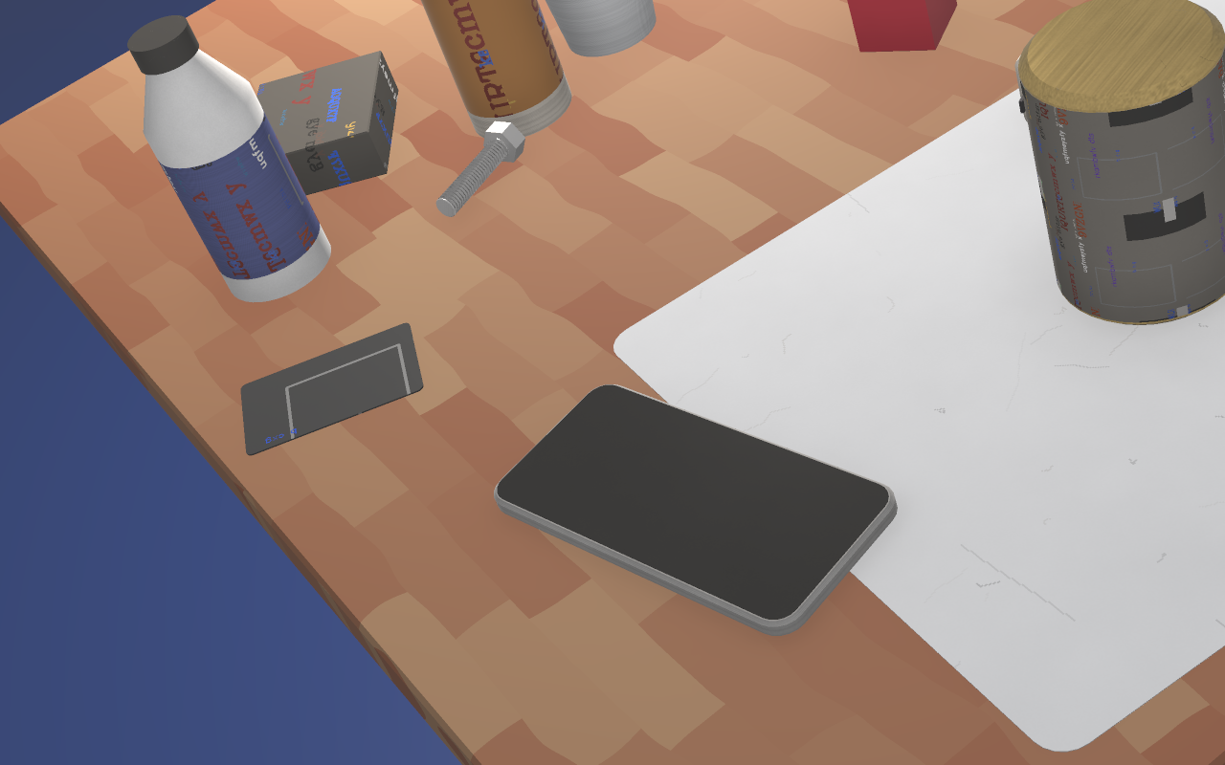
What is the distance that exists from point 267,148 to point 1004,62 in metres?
0.357

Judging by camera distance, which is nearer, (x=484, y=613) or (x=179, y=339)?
(x=484, y=613)

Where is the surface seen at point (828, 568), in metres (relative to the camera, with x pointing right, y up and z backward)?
(0.078, -0.067, -0.661)

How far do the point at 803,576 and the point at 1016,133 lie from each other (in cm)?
27.8

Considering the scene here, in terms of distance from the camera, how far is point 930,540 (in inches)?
26.28

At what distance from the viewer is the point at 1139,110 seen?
64.8 centimetres

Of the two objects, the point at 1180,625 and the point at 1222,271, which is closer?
the point at 1180,625

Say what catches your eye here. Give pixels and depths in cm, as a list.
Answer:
- phone (699, 507): 70.4 cm
- card (329, 388): 84.6 cm

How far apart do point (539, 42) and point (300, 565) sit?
31.5cm

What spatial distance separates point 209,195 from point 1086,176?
420mm

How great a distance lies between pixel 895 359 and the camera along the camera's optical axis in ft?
2.449

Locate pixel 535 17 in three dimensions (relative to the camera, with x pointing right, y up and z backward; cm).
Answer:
(-3.9, 18.7, -93.7)

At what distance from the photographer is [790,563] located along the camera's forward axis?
0.668 metres

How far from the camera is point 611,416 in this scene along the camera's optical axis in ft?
2.493

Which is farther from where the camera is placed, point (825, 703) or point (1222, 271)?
point (1222, 271)

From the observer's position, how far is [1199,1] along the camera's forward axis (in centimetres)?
87.1

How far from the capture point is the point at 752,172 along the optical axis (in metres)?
0.876

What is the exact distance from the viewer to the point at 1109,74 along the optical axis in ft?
2.161
